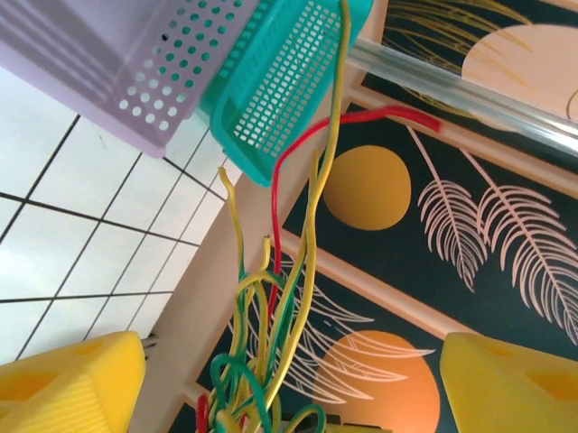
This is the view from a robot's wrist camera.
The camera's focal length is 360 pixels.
How far to the side of the end effector does the perforated plastic lilac basket at x=131, y=63 lie?
1. right by 0.147 m
2. left by 0.147 m
2
wrist cam: the perforated plastic lilac basket at x=131, y=63 above or below the jaws' center line, how far
1. down by 0.055 m
2. up by 0.055 m
2
camera to the perforated plastic lilac basket at x=131, y=63 distance pls
1. 0.660 m
2. 0.328 m
2
